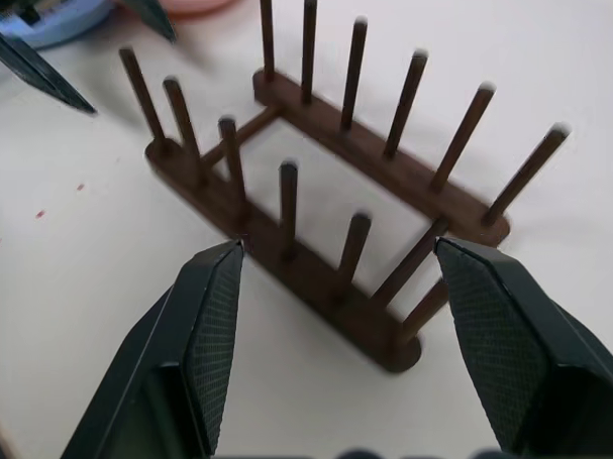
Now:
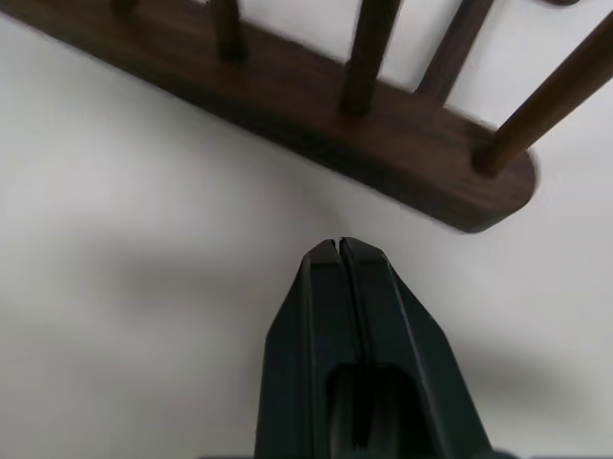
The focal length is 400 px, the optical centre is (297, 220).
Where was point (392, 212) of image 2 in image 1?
[357, 354]
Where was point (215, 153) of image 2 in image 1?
[271, 298]
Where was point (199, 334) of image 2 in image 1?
[240, 394]
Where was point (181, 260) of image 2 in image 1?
[240, 353]
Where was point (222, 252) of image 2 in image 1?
[262, 354]
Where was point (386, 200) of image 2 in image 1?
[355, 346]
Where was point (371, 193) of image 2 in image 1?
[348, 340]
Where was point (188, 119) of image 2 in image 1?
[261, 276]
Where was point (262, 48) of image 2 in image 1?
[307, 253]
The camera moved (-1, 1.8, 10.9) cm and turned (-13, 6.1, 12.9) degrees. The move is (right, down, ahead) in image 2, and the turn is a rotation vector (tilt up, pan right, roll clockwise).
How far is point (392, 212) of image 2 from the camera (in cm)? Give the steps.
Same point in image 1: (357, 354)
Lens distortion: small
With the camera's turn undone = (357, 354) rotated by (13, -6.1, -12.9) degrees = (329, 247)
Parallax in x = 329 - 392 = -63 px
Pixels from centre = 329 - 297 = 32 px
Depth = (focal length × move right - pixels from centre × move ahead) / parallax = (400 × (-1) - 32 × 10.9) / (-63) = (-400 - 348.8) / (-63) = -748.8 / (-63) = 11.9 cm
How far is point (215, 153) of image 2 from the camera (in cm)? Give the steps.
Same point in image 1: (271, 298)
Lens distortion: small
With the camera's turn undone = (271, 298) rotated by (13, -6.1, -12.9) degrees = (237, 216)
Parallax in y = 216 - 153 = 63 px
Pixels from centre = 216 - 220 = -4 px
Depth = (focal length × move down - pixels from centre × move ahead) / parallax = (400 × 1.8 - (-4) × 10.9) / 63 = (720 - (-43.6)) / 63 = 763.6 / 63 = 12.1 cm
